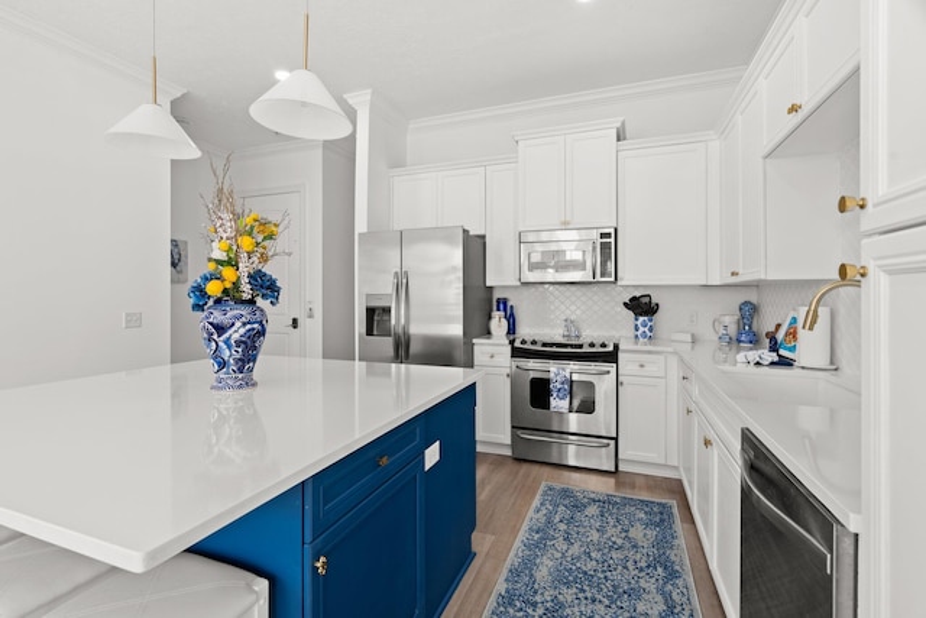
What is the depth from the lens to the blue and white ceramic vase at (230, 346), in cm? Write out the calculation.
Edge pixels: (231, 302), (231, 390)
Real size across the line of sight ≈ 31.5 cm
Apparent size = 390 - 302 = 88 px
Focal length ≈ 460 px
Depth = focal length · real size / apparent size = 460 · 31.5 / 88 = 164.7 cm
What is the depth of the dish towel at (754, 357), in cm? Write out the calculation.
Edge pixels: (735, 357), (778, 358)
Real size across the line of sight ≈ 21.6 cm
Apparent size = √((778 - 735)² + (358 - 357)²) = 43 px
Depth = focal length · real size / apparent size = 460 · 21.6 / 43 = 231.1 cm
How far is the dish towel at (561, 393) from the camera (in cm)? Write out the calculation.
Edge pixels: (560, 367), (560, 412)
Real size across the line of sight ≈ 32.7 cm
Apparent size = 412 - 367 = 45 px
Depth = focal length · real size / apparent size = 460 · 32.7 / 45 = 334.3 cm
